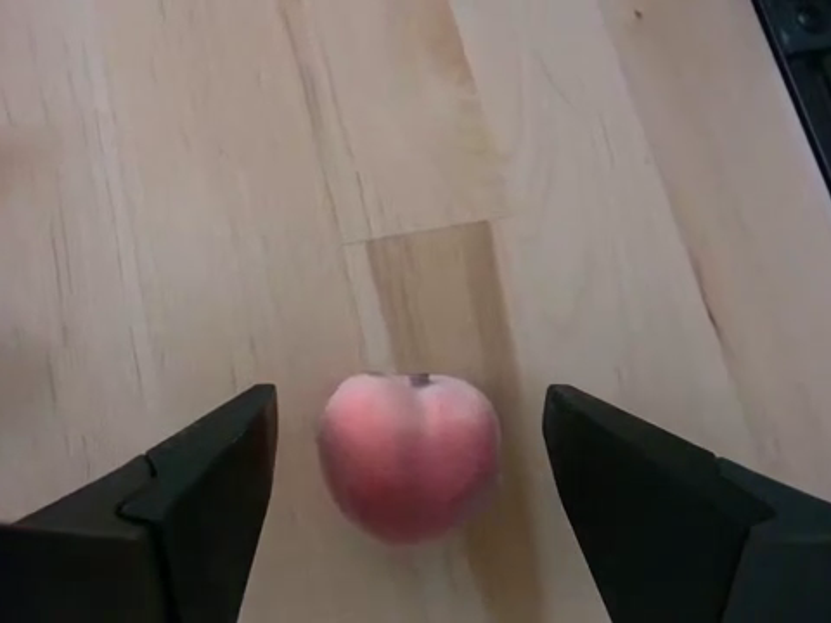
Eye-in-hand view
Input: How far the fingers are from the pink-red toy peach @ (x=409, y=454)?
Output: 1.3 centimetres
